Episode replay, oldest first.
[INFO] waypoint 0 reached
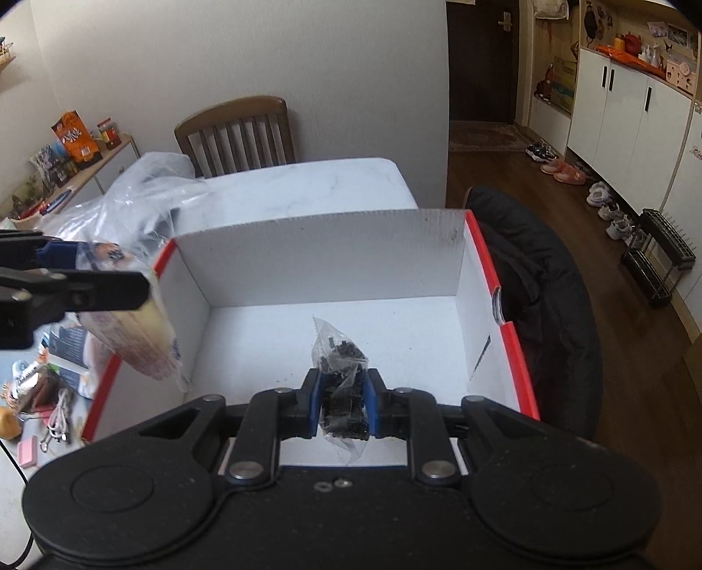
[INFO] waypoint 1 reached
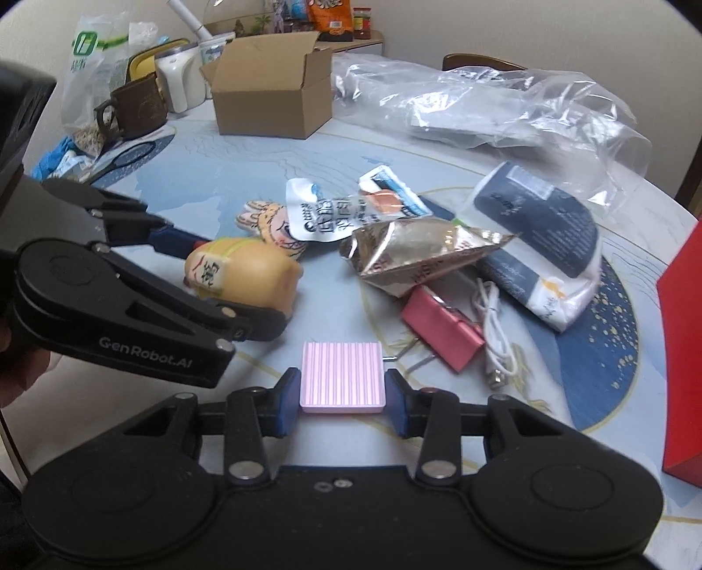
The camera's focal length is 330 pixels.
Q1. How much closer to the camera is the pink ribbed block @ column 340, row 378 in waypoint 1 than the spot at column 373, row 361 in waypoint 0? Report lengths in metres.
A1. 0.142 m.

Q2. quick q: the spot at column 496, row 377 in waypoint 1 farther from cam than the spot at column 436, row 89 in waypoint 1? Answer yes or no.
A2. No.

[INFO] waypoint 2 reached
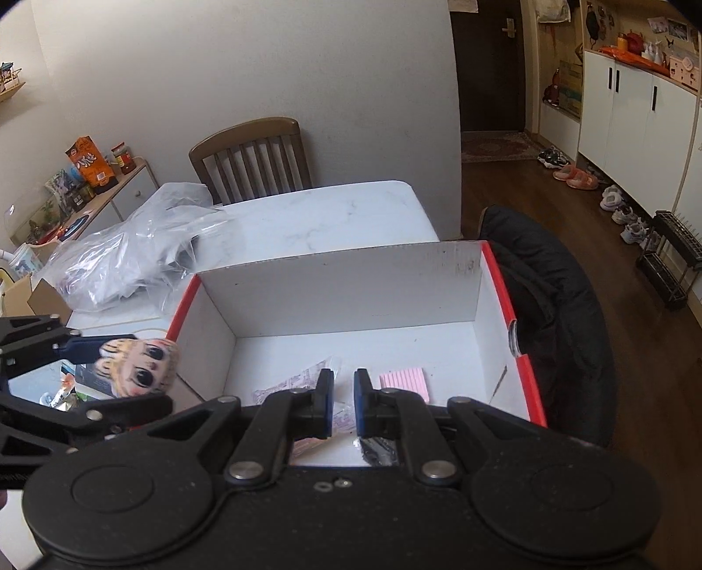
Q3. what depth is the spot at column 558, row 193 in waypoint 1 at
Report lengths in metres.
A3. Approximately 0.178 m.

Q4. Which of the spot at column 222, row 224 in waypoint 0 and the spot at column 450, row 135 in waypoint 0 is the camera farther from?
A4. The spot at column 450, row 135 in waypoint 0.

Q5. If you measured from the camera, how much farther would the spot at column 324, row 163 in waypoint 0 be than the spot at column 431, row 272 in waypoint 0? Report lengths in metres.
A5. Approximately 0.260 m.

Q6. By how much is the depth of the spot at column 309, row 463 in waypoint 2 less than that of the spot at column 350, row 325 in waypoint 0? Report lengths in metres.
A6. 0.061 m.

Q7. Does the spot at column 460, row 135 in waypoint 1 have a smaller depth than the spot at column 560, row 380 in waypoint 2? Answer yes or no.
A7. No.

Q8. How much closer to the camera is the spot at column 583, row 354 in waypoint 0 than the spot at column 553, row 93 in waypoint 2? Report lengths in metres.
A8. 1.584 m.

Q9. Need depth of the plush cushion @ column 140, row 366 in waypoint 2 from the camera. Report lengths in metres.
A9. Approximately 0.156 m.

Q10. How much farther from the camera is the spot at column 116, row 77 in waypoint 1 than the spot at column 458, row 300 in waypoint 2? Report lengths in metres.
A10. 0.071 m.

